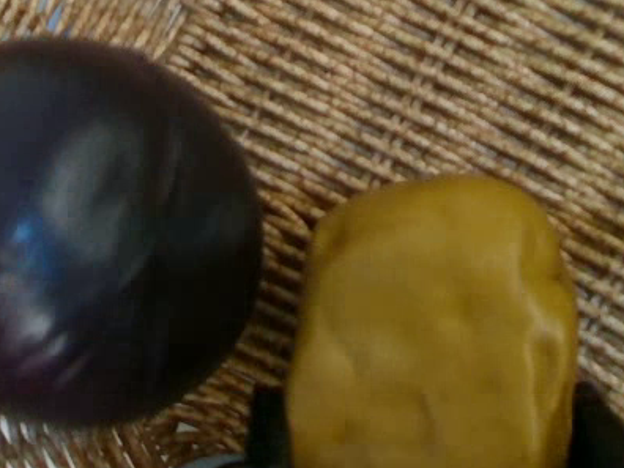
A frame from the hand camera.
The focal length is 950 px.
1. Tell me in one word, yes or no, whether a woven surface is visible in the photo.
Yes
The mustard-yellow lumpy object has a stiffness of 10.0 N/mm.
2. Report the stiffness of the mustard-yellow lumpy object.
The stiffness of the mustard-yellow lumpy object is 10.0 N/mm.
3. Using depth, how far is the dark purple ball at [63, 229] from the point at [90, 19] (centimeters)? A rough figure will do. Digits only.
9
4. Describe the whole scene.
A shiny, dark purple rounded object sits on the left, partly cut off by the edge of the photo. To its right is a lumpy, mustard-yellow block-like object, with dark gripper fingers on either side of its lower part. Behind them is a brown woven wicker surface.
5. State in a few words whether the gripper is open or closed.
Open, around an object
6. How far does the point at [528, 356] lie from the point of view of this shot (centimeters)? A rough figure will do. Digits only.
16
